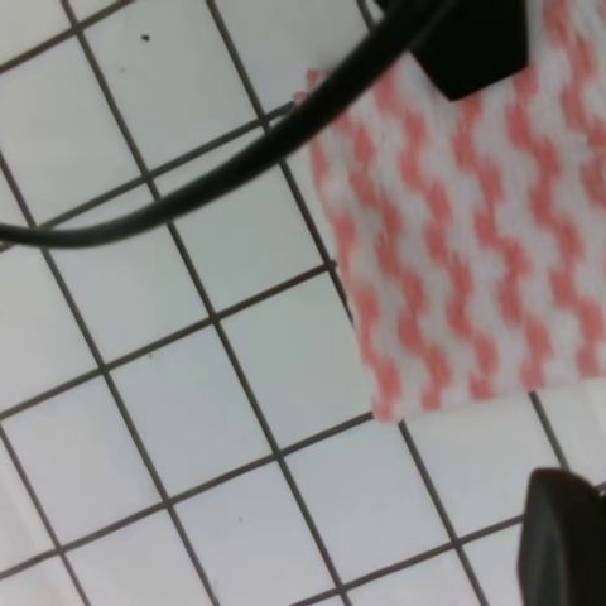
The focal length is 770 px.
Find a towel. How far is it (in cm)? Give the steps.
Location: (504, 227)
Edge pixels: (493, 84), (555, 384)
Apparent size = √((555 − 493)² + (384 − 84)²) = 306 px
Physical size ≈ 9.2 cm
Distance = focal length × physical size / apparent size = 770 × 9.2 / 306 = 23.2 cm
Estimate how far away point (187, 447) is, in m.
0.251
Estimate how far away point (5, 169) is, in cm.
24.4
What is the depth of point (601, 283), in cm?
23.1
